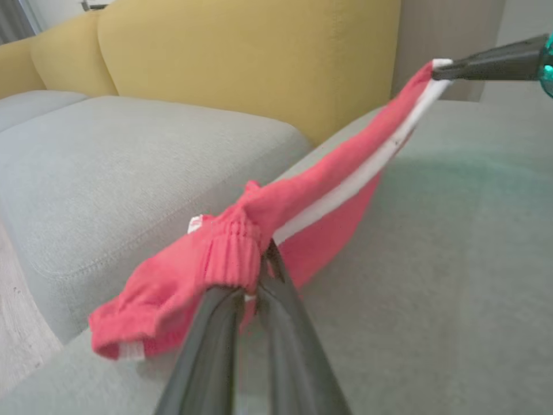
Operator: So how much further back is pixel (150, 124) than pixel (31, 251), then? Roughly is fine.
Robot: 28 cm
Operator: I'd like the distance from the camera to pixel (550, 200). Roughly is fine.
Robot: 26 cm
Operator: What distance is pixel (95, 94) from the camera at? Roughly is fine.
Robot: 135 cm
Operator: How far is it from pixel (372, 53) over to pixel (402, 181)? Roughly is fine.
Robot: 46 cm
